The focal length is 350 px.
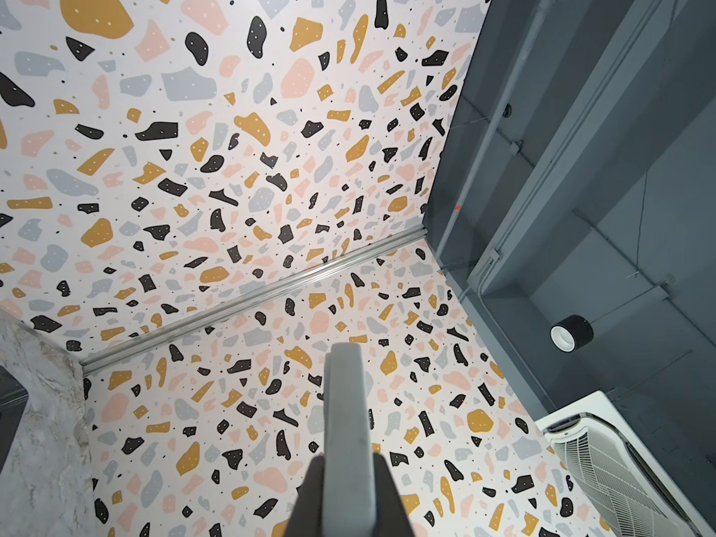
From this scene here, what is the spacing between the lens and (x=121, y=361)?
816mm

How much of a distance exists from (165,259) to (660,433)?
2.673m

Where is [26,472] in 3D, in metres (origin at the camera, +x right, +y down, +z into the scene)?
(-0.483, 0.277, 0.482)

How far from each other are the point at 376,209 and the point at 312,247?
0.191m

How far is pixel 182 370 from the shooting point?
825 mm

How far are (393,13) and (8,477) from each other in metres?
0.844

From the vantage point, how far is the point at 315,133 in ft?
2.177

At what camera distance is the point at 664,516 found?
1948 mm

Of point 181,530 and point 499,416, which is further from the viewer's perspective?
point 499,416

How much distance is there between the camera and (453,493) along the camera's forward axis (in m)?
0.781

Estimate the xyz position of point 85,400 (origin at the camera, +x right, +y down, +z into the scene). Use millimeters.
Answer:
(-618, 279, 763)

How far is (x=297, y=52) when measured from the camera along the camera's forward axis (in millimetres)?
539

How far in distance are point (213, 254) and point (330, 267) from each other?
0.333m

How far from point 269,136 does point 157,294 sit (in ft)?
1.365

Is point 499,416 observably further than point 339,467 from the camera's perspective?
Yes

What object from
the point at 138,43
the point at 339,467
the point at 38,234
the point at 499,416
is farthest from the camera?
the point at 499,416

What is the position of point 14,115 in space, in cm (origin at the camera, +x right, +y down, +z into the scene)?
(-41.8, -17.5, 41.5)

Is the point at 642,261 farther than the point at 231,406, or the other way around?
the point at 642,261

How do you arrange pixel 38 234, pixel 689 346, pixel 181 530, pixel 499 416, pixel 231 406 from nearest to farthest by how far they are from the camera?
pixel 38 234 < pixel 181 530 < pixel 231 406 < pixel 499 416 < pixel 689 346

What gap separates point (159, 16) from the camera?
421 millimetres

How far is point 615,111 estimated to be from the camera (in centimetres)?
197.2

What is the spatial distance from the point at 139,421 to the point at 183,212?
464mm

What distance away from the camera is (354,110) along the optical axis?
67.3cm
